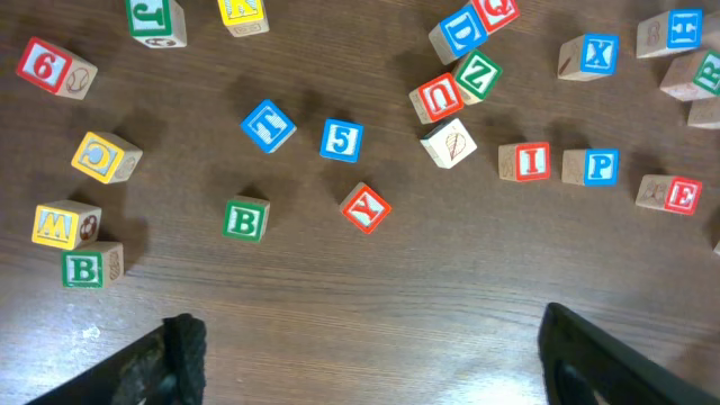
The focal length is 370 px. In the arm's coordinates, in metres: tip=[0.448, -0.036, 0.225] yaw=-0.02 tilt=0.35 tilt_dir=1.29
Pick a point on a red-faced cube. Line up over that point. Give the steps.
Red-faced cube: pixel (366, 208)
Spot straight below the gripper: (334, 210)
Gap right in the picture ≈ 0.025 m
Gap up in the picture ≈ 0.005 m
Picture right, in the arm's axes = (cos(yaw), sin(yaw)) = (cos(-0.02), sin(-0.02)) = (1.000, -0.020)
Picture up, in the arm's axes = (-sin(yaw), cos(yaw)) = (0.020, 1.000)
Move = gap right × picture right + gap up × picture up = 0.025 × (1.000, -0.020) + 0.005 × (0.020, 1.000) = (0.025, 0.005) m
Goal = tip + move = (0.448, -0.036) + (0.025, 0.005) = (0.473, -0.031) m
Distance to move = √(0.025² + 0.005²) = 0.025 m
Lined up before the move (within 0.02 m)? 0.025 ≥ 0.02, so no
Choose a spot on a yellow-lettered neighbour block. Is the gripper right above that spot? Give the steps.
Yellow-lettered neighbour block: pixel (106, 159)
Spot straight below the gripper: (334, 210)
Gap right in the picture ≈ -0.173 m
Gap up in the picture ≈ 0.044 m
Picture right, in the arm's axes = (cos(yaw), sin(yaw)) = (cos(-0.02), sin(-0.02)) = (1.000, -0.020)
Picture up, in the arm's axes = (-sin(yaw), cos(yaw)) = (0.020, 1.000)
Move = gap right × picture right + gap up × picture up = -0.173 × (1.000, -0.020) + 0.044 × (0.020, 1.000) = (-0.172, 0.047) m
Goal = tip + move = (0.448, -0.036) + (-0.172, 0.047) = (0.276, 0.011) m
Distance to move = √((-0.172)² + 0.047²) = 0.178 m
Lined up (within 0.02 m)? 0.178 ≥ 0.02, so no
